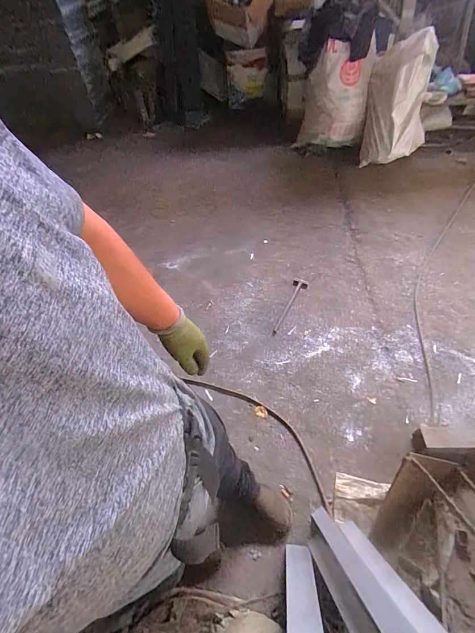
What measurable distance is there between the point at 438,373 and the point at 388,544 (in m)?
0.744

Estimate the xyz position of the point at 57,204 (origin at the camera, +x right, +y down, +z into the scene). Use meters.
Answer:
(-0.159, -0.099, 0.297)

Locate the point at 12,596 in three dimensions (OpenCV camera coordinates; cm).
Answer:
(-14.6, 18.2, 21.9)

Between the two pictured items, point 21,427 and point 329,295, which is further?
point 329,295

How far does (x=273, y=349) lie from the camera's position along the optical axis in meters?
1.608

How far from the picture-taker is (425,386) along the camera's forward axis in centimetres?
145.4

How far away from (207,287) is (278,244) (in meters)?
0.518

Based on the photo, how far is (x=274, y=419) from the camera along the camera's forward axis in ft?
4.615

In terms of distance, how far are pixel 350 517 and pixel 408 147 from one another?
7.682ft

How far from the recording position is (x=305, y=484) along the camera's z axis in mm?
1246

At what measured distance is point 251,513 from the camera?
3.940ft

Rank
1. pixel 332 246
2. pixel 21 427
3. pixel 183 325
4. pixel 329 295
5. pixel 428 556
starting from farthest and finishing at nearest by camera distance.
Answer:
pixel 332 246 → pixel 329 295 → pixel 428 556 → pixel 183 325 → pixel 21 427

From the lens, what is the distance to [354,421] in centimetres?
136.7

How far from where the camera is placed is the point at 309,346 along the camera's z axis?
1604 mm

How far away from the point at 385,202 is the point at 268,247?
0.847 metres

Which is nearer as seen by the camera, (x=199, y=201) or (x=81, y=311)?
(x=81, y=311)

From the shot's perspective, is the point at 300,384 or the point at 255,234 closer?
the point at 300,384

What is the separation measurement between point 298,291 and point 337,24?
1839mm

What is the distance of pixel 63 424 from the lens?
0.841 feet

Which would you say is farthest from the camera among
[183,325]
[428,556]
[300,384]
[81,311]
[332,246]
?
[332,246]

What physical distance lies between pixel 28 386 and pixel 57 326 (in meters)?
0.045

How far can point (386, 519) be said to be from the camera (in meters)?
1.131

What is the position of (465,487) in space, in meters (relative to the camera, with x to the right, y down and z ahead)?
(0.803, 0.603, 1.185)
